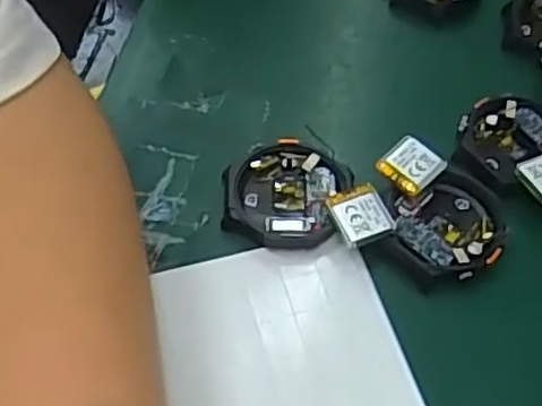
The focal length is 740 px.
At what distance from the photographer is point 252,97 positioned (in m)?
0.337

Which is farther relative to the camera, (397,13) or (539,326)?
(397,13)

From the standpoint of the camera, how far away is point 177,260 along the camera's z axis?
0.290m

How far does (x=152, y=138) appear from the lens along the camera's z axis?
32.2cm

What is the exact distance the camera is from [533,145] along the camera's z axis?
32.2cm

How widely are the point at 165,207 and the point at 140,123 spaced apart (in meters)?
0.045

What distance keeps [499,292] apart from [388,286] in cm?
4.5

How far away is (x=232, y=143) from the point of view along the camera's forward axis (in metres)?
0.320

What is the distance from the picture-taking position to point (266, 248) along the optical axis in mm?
294

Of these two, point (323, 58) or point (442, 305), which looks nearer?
point (442, 305)

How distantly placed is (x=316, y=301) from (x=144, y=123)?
4.41 inches

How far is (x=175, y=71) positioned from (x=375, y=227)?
0.413ft

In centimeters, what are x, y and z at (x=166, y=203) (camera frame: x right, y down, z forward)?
(-4.2, 0.0, 30.4)

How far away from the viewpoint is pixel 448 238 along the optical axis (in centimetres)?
29.8

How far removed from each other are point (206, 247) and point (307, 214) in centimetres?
4.2

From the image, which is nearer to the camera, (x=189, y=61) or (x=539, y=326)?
(x=539, y=326)

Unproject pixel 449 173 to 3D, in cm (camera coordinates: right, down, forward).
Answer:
(7.5, -1.2, 30.6)

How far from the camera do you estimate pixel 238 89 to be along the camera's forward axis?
34.1cm

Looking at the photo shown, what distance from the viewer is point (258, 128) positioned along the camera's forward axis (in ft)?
1.071

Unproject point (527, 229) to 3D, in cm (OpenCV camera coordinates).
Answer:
(10.7, 1.1, 30.2)

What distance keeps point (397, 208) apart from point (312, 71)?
0.086 m
